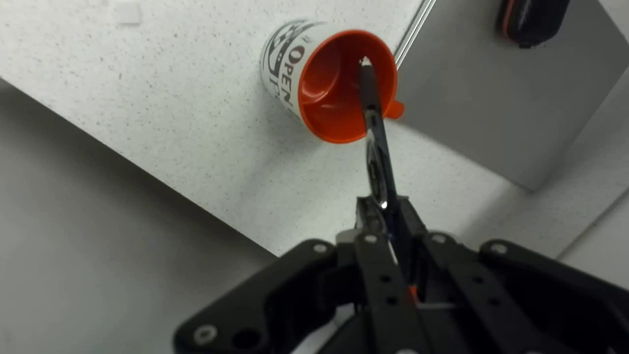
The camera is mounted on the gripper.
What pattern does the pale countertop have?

The countertop is speckled with small dark flecks.

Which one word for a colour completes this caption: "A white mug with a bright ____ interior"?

Orange

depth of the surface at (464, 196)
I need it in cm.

Around 52.7 centimetres

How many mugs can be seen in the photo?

There is one mug.

